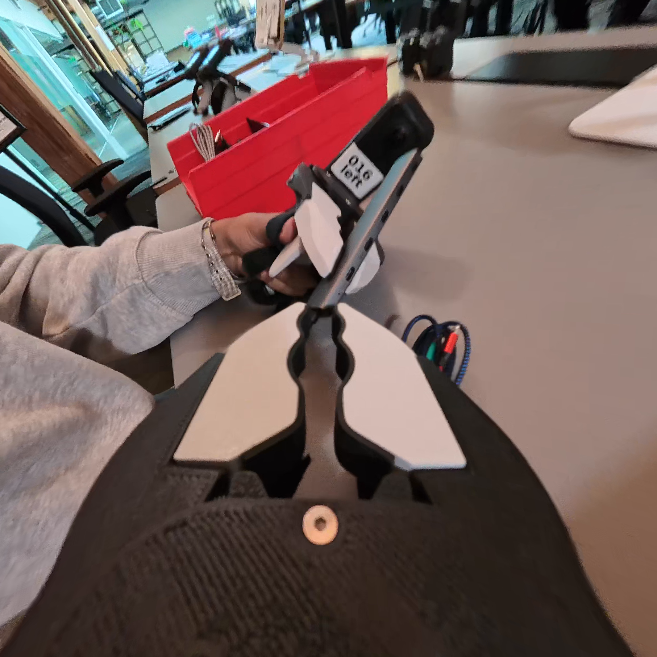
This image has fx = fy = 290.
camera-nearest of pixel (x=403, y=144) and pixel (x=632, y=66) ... pixel (x=403, y=144)
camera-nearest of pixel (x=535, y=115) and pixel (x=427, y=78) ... pixel (x=535, y=115)
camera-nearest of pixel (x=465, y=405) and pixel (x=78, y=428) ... pixel (x=465, y=405)
